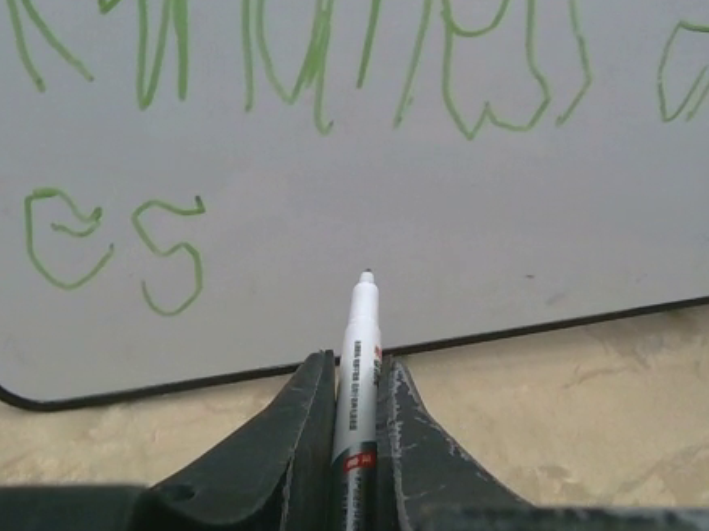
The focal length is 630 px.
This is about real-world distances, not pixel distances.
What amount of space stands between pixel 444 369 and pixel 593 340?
96 mm

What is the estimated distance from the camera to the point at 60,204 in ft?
0.702

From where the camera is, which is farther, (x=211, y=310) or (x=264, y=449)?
(x=211, y=310)

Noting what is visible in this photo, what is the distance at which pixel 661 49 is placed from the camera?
24.1cm

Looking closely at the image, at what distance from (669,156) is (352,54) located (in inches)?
6.24

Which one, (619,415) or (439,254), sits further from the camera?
(619,415)

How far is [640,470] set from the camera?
0.301m

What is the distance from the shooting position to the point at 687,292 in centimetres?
34.4

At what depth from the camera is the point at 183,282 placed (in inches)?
9.69

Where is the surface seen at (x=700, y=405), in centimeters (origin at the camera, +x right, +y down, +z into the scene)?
(19.1, 7.7, 33.5)

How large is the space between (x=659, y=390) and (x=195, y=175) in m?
0.271

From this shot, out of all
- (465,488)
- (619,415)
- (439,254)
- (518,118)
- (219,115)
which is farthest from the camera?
(619,415)

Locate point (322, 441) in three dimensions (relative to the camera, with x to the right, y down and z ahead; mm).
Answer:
(-6, 32, 116)

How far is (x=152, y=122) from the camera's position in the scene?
0.206 m

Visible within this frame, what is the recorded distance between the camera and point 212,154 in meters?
0.218

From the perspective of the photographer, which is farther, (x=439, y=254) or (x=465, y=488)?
(x=439, y=254)

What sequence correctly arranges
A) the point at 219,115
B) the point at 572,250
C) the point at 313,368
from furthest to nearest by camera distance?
the point at 572,250 → the point at 219,115 → the point at 313,368

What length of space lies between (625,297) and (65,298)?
27.0 cm

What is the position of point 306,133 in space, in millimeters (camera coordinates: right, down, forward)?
(-16, -46, 223)

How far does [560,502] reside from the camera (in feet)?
0.929

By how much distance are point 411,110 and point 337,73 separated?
0.032 metres

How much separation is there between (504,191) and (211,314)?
131 millimetres

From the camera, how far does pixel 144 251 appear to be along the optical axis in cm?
23.3
